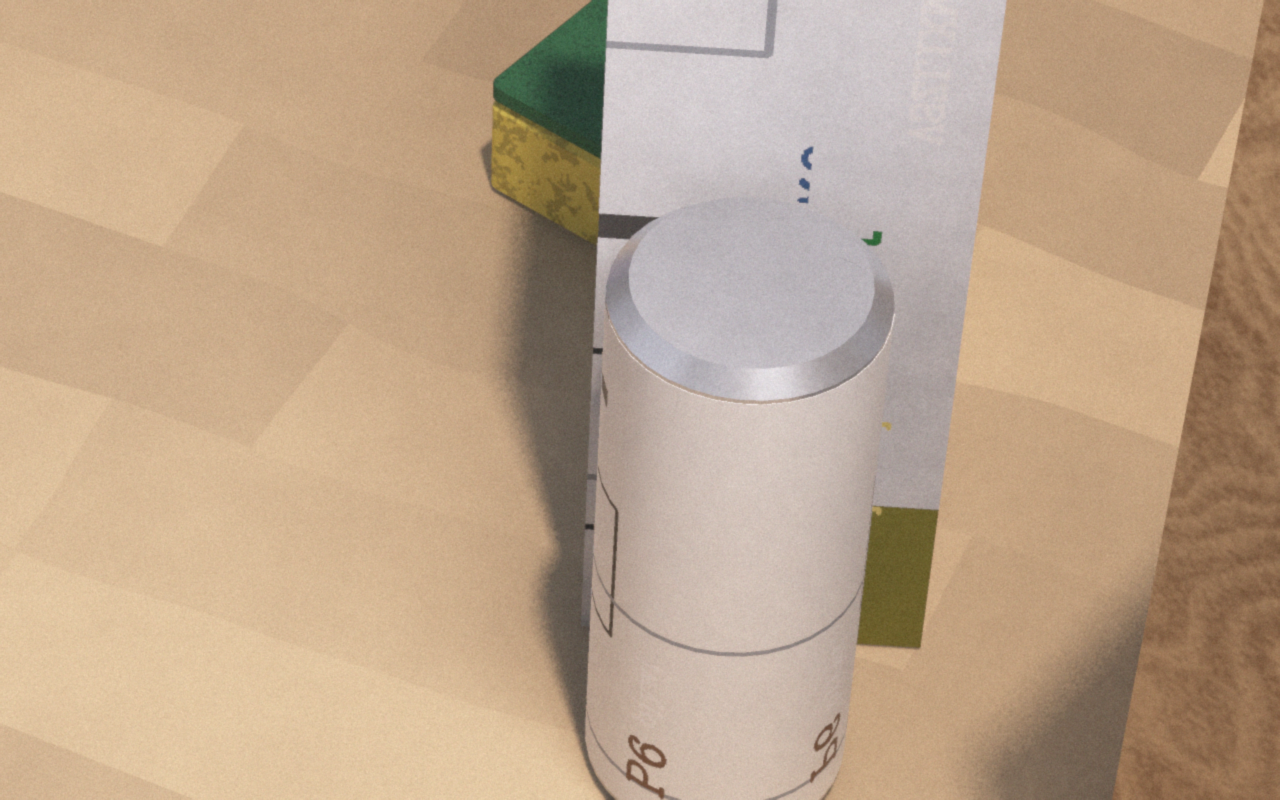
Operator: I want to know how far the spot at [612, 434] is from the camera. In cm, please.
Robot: 78 cm
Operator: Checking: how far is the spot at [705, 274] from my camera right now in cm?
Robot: 77 cm
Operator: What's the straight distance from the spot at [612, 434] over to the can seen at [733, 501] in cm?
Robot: 3 cm
